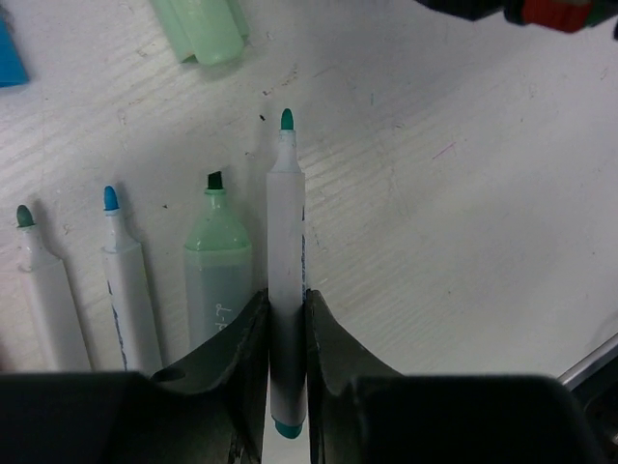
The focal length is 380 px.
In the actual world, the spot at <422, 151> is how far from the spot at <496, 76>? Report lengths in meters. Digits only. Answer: 0.044
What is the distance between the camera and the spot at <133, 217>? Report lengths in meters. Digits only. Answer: 0.129
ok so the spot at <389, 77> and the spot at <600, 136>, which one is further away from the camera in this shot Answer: spot at <600, 136>
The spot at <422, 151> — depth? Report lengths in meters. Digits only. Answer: 0.153
